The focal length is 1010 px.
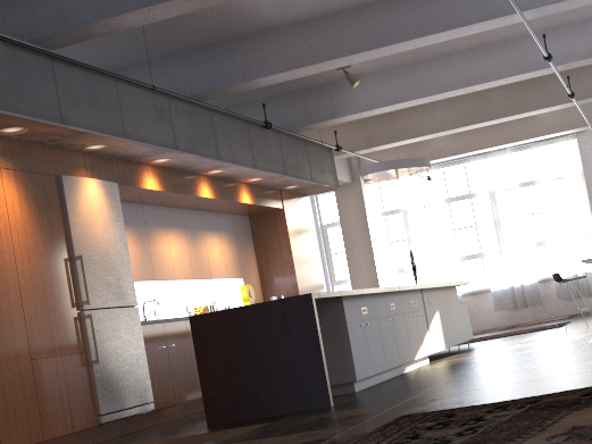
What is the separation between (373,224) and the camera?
1992 cm

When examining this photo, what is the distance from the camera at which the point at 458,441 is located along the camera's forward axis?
459cm

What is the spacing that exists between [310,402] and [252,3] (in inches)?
164

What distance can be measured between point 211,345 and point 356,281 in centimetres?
1112

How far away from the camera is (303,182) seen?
14169mm

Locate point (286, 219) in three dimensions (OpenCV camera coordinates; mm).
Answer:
(-120, -29, 14468)

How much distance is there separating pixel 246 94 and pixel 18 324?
624 centimetres

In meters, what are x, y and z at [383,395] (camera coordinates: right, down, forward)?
(0.74, 1.47, 8.43)

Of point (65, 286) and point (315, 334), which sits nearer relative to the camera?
point (315, 334)

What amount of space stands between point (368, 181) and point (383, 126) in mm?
2270

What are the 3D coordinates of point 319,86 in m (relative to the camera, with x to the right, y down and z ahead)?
(0.34, -1.87, 14.06)

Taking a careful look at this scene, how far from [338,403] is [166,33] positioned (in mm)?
4504

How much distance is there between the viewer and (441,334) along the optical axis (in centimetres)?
1284

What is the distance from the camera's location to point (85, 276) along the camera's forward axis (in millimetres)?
9308

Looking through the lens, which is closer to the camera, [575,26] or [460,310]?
[575,26]

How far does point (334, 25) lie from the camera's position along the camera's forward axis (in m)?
10.9

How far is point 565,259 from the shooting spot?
20801 mm

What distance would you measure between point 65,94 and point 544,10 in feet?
15.9

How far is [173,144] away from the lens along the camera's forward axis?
10562 mm

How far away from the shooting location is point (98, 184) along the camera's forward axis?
9.89 m

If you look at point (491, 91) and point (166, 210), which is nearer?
point (166, 210)

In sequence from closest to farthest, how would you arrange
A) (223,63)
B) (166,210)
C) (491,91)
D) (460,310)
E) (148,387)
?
(148,387) < (223,63) < (166,210) < (460,310) < (491,91)

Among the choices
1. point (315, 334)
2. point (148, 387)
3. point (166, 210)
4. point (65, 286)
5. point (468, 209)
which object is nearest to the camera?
point (315, 334)
